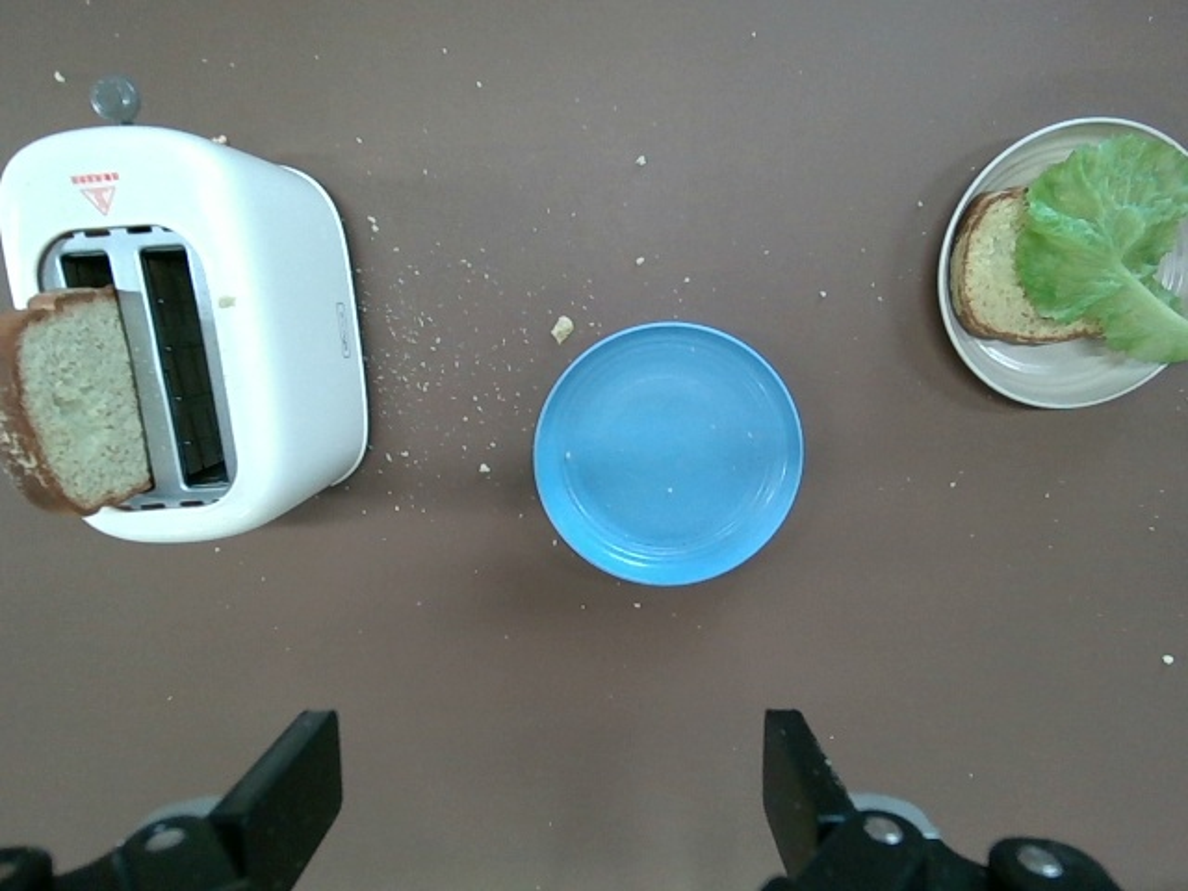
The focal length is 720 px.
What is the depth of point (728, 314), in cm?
53.1
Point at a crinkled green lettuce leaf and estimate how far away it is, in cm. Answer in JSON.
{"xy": [1105, 244], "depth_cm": 47.1}
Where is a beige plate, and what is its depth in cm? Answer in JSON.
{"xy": [1058, 383], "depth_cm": 52.8}
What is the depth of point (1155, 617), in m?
0.577
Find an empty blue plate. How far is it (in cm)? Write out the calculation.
Location: (669, 451)
Opposite edges: (533, 454), (804, 454)
Apparent size = 804 - 533 = 271 px
Real size ≈ 19.9 cm
Depth = focal length * real size / apparent size = 720 * 19.9 / 271 = 52.9 cm
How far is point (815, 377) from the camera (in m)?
0.540
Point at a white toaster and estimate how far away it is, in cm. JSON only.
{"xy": [279, 316], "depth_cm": 39.5}
